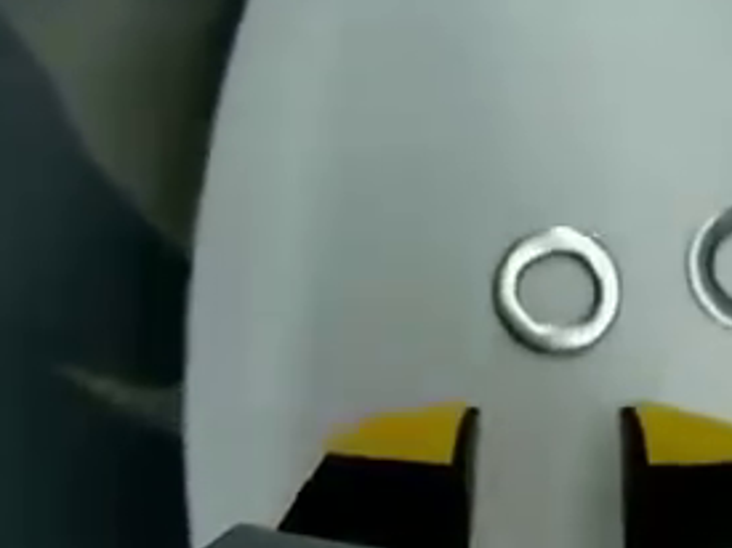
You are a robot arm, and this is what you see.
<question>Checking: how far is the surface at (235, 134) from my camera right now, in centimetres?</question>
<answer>It's roughly 19 centimetres from the lens.</answer>
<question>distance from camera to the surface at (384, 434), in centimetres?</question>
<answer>That's 10 centimetres.</answer>
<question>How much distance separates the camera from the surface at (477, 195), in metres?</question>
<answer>0.16 metres from the camera.</answer>
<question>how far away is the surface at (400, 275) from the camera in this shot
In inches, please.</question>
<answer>Estimated at 6 inches.</answer>
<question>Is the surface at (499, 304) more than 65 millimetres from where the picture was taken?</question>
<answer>yes</answer>
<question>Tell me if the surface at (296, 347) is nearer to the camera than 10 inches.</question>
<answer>yes</answer>
